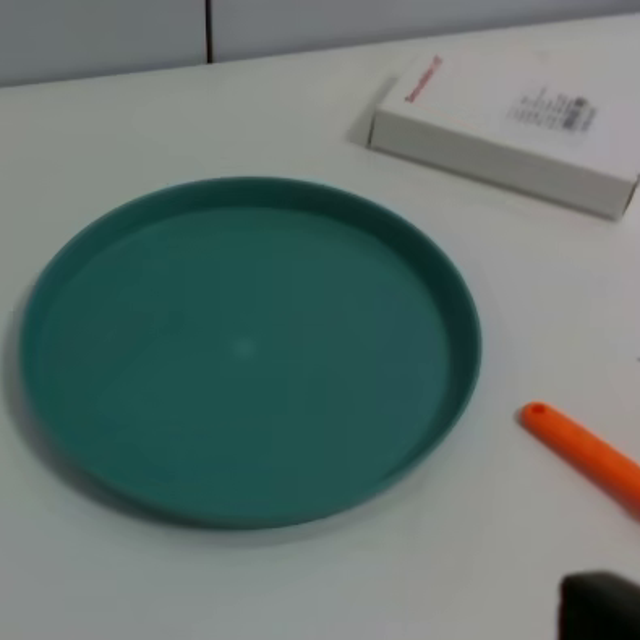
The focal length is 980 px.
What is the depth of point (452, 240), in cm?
55.2
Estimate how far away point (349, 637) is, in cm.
40.2
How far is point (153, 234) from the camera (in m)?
0.560
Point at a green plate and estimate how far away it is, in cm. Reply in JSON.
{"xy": [250, 349], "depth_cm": 50.3}
